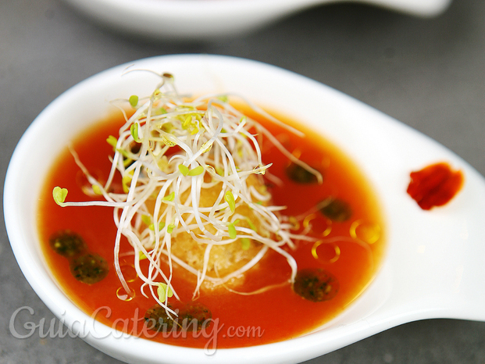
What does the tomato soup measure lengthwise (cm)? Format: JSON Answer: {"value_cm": 4.5}
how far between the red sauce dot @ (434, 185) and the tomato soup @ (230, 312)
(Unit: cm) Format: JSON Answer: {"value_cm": 3.1}
